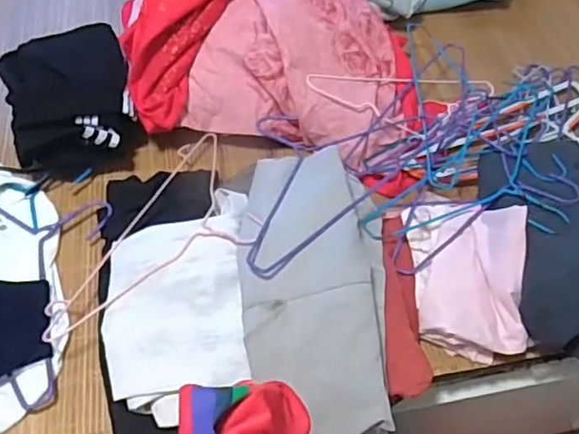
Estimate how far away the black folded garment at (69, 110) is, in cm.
87.4
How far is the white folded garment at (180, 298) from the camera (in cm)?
69.7
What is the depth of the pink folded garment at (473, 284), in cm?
76.5
